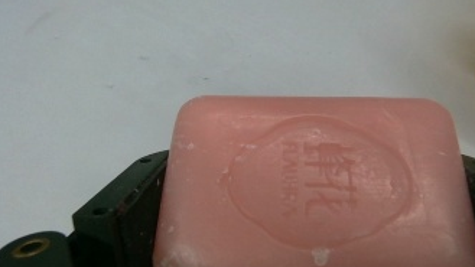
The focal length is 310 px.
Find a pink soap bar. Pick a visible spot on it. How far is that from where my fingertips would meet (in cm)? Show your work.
Where the fingertips would meet: pixel (304, 179), depth ≈ 11.2 cm
Pink soap bar: pixel (316, 205), depth ≈ 7.2 cm
Forward = object depth - fingertip depth = 7.2 - 11.2 = -4.0 cm
Right of the fingertips ≈ 0.0 cm
Down from the fingertips ≈ 0.3 cm
Distance = √(forward² + right² + down²) = √((-4.0)² + 0.0² + 0.3²) = 4.0 cm
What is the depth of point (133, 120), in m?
0.14
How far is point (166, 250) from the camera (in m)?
0.07
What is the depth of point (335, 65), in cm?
15.7
